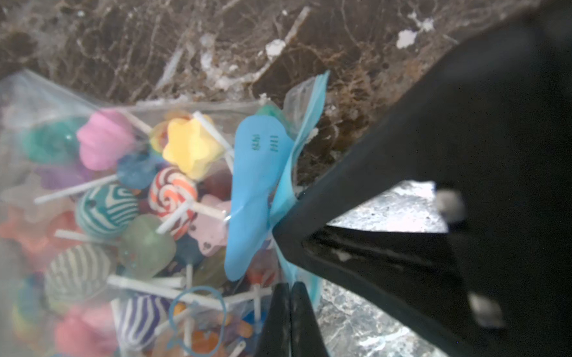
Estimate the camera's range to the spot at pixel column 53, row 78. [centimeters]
9.8

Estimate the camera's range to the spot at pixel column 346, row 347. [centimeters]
11.5

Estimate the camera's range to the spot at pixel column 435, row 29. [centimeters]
10.3

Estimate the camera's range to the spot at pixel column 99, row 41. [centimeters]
9.8

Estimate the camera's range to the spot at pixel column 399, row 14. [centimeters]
10.2

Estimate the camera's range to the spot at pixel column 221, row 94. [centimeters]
10.2

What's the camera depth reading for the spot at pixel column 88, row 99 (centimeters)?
9.9

